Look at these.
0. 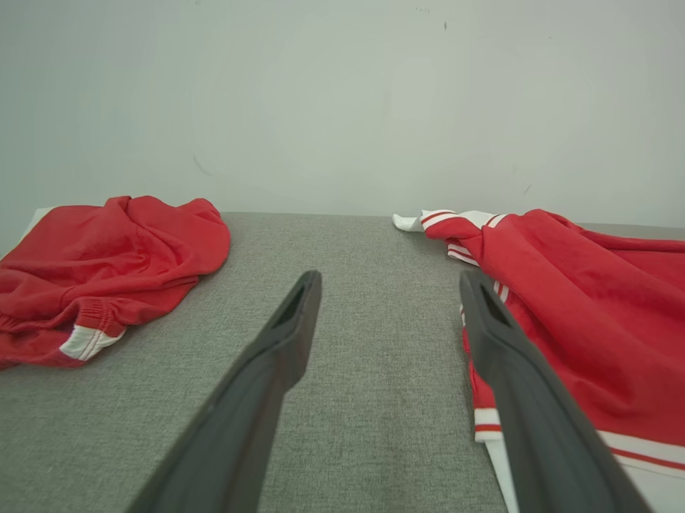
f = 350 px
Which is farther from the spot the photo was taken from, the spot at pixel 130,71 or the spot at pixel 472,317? Between the spot at pixel 130,71 and the spot at pixel 472,317, the object deeper in the scene is the spot at pixel 130,71.
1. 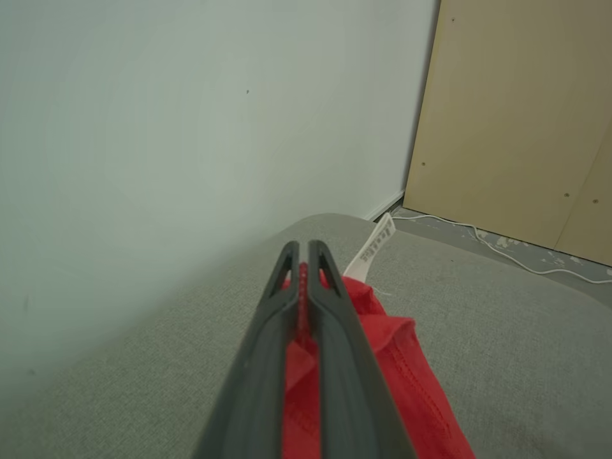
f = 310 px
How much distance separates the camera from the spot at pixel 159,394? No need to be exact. The spot at pixel 159,394 has a depth from the camera of 24 centimetres.
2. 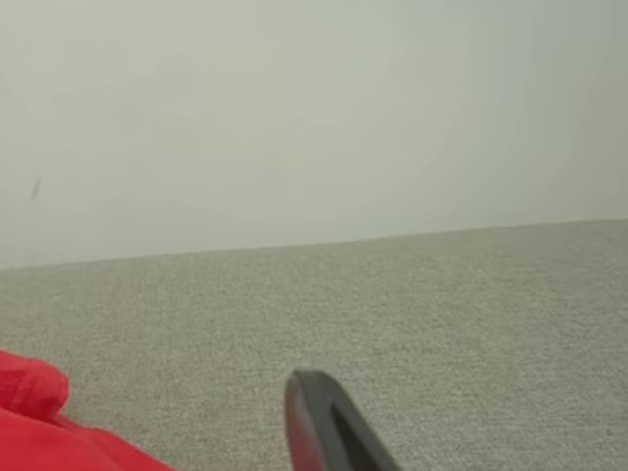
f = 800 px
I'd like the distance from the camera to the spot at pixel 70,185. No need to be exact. Relative to the camera, the spot at pixel 70,185 sits at a depth of 60 centimetres.
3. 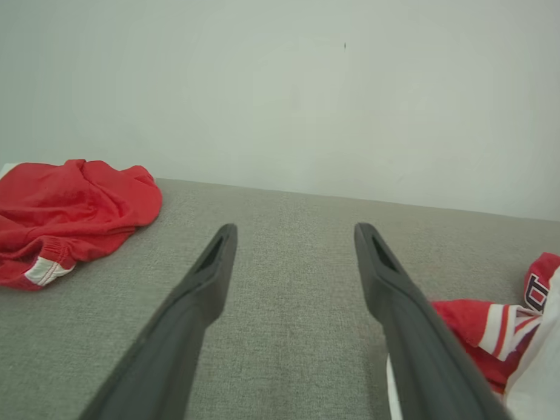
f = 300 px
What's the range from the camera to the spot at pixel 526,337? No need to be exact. The spot at pixel 526,337 lies at roughly 18 centimetres from the camera.
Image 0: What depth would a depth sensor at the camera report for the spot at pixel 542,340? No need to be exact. From where the picture was taken, the spot at pixel 542,340 is about 22 centimetres away.
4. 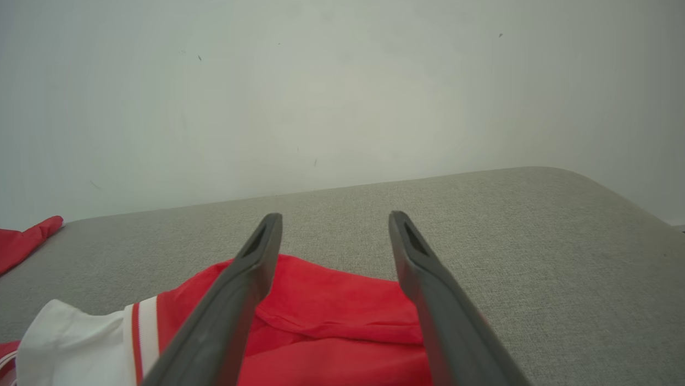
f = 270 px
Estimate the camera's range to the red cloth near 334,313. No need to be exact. In this image, the depth of the red cloth near 334,313 is roughly 20 centimetres.
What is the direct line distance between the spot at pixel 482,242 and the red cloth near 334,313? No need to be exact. A straight line from the spot at pixel 482,242 to the red cloth near 334,313 would be 17 centimetres long.
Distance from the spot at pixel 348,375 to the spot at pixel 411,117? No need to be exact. The actual distance between the spot at pixel 411,117 and the spot at pixel 348,375 is close to 50 centimetres.
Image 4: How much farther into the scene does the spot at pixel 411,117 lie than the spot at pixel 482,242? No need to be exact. Seen from the camera, the spot at pixel 411,117 lies further off than the spot at pixel 482,242 by about 28 centimetres.
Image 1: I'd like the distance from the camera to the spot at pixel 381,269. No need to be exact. Along the camera's viewing axis, the spot at pixel 381,269 is 46 centimetres out.
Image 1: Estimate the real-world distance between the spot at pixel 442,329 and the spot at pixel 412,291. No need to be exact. The spot at pixel 442,329 and the spot at pixel 412,291 sit about 7 centimetres from each other.
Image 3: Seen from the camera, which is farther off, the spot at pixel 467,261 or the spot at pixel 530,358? For the spot at pixel 467,261 versus the spot at pixel 530,358, the deeper object is the spot at pixel 467,261.
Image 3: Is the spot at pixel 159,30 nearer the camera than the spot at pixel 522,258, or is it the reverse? In the comparison between the spot at pixel 159,30 and the spot at pixel 522,258, the closer to the camera is the spot at pixel 522,258.
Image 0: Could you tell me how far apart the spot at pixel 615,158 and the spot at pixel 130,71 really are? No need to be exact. The vector from the spot at pixel 615,158 to the spot at pixel 130,71 has a length of 82 centimetres.
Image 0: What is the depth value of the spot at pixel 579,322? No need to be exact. The distance between the lens and the spot at pixel 579,322 is 21 centimetres.
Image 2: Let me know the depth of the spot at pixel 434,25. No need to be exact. The photo places the spot at pixel 434,25 at a depth of 60 centimetres.
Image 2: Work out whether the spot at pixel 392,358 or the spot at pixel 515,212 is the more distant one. Comparing the spot at pixel 515,212 and the spot at pixel 392,358, the more distant object is the spot at pixel 515,212.
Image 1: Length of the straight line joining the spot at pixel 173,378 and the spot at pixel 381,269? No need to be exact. The 3D distance between the spot at pixel 173,378 and the spot at pixel 381,269 comes to 32 centimetres.
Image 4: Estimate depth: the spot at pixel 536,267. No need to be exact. The camera sees the spot at pixel 536,267 at a depth of 23 centimetres.
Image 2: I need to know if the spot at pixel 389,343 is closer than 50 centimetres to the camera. yes
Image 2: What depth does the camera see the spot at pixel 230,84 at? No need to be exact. Seen from the camera, the spot at pixel 230,84 lies at a depth of 59 centimetres.
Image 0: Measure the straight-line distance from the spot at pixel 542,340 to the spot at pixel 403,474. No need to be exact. The spot at pixel 542,340 and the spot at pixel 403,474 sit about 13 centimetres from each other.
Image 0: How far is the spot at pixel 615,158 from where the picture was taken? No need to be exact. The camera is separated from the spot at pixel 615,158 by 56 centimetres.
